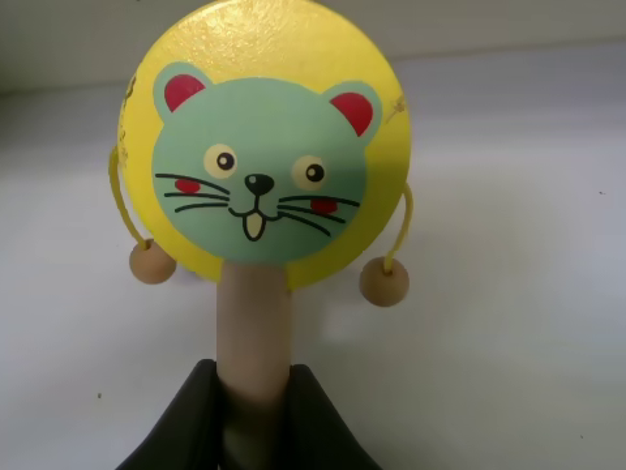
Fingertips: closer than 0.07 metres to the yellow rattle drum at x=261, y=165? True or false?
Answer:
true
